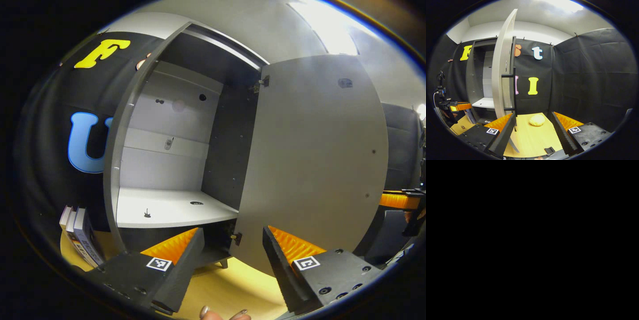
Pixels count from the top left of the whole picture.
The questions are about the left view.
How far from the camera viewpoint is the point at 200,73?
58.6 centimetres

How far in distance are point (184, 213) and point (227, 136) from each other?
0.35 m

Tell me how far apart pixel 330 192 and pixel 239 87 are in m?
0.56

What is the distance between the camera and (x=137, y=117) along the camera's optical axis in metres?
0.48

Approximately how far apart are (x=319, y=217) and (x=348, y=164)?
0.14 m

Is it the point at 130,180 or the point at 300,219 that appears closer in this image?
the point at 300,219

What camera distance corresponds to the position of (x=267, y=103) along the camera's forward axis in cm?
38.4

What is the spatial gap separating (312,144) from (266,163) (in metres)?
0.14

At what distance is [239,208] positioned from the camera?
1.350ft

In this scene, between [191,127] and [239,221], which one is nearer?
[239,221]

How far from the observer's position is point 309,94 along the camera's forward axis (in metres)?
0.27

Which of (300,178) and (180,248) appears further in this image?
(300,178)

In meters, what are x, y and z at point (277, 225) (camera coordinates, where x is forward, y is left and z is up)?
(0.298, -0.157, -0.188)

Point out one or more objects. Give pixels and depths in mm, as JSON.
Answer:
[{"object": "grey cabinet", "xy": [157, 133], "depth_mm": 526}]

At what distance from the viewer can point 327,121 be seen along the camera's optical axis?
229 mm

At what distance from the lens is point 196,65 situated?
504 millimetres

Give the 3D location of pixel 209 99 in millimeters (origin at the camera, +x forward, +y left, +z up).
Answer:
(635, 26, 331)

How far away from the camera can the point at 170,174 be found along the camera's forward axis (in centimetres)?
57.0
